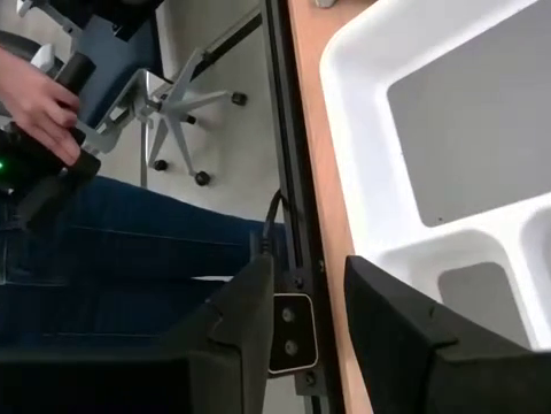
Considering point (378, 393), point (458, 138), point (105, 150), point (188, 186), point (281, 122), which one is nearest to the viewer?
point (378, 393)

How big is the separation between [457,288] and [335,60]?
0.445ft

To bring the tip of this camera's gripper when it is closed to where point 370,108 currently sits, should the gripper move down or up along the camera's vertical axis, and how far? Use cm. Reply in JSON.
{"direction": "up", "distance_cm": 7.7}

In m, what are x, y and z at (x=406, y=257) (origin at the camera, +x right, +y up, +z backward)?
(0.061, -0.023, -0.174)

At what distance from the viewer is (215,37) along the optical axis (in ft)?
6.393

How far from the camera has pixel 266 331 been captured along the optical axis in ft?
0.273

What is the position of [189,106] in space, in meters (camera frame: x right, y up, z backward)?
(-0.414, 0.487, -1.811)

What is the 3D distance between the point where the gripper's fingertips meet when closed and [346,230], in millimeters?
133

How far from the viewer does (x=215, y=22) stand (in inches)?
77.83

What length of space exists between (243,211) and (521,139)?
142.2 cm

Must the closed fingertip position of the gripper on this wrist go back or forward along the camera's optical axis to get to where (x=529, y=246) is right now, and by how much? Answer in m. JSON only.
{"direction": "forward", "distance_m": 0.031}

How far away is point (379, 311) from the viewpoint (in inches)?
3.20

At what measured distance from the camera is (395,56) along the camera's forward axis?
21.9cm

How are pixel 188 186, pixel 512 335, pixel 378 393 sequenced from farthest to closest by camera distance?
pixel 188 186, pixel 512 335, pixel 378 393

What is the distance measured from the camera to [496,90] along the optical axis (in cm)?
18.7

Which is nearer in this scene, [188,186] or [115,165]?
[188,186]

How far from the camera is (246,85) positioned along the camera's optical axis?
170.8cm

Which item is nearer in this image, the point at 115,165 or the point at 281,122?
the point at 281,122

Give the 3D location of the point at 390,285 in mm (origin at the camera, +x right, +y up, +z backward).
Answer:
(25, -17, -80)

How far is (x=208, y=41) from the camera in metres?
1.987

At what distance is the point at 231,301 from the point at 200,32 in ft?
7.399

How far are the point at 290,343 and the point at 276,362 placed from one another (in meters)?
0.015

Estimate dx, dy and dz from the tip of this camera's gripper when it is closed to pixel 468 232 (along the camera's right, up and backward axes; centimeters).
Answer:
(6.7, 0.8, -4.1)

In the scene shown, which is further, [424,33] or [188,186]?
[188,186]

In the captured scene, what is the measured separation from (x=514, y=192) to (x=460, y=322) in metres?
0.139

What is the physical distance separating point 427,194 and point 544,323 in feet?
0.291

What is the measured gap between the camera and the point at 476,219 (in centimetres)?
14.7
